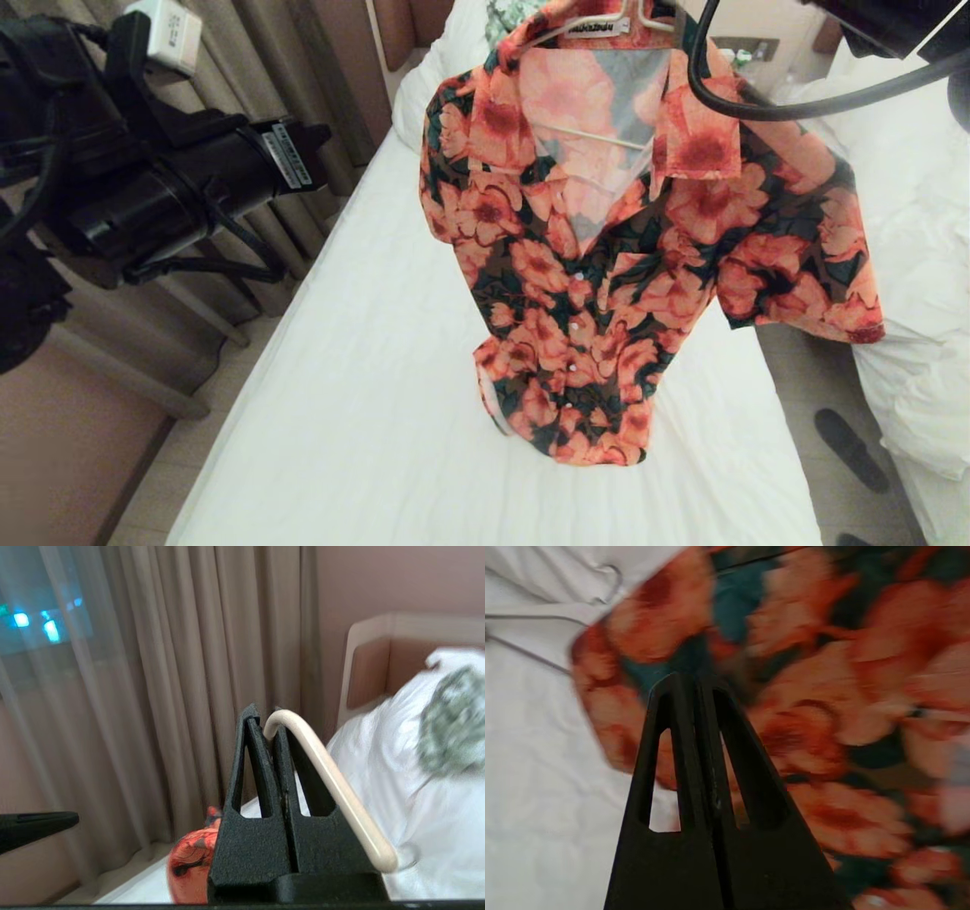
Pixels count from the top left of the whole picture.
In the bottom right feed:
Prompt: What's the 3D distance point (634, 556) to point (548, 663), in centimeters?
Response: 26.7

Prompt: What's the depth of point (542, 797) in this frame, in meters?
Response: 0.707

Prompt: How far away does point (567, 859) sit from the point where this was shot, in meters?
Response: 0.664

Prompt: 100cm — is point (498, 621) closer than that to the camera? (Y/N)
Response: Y.

